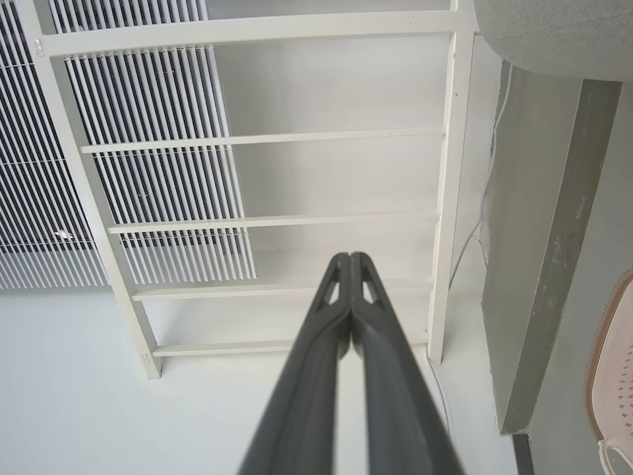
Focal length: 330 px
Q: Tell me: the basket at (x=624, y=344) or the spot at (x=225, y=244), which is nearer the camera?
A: the basket at (x=624, y=344)
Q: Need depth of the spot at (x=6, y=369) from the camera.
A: roughly 107.7 cm
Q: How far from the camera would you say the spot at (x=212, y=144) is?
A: roughly 76.8 cm
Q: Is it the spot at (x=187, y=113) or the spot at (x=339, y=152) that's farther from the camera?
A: the spot at (x=339, y=152)
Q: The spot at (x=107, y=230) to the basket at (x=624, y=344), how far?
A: roughly 107.1 cm
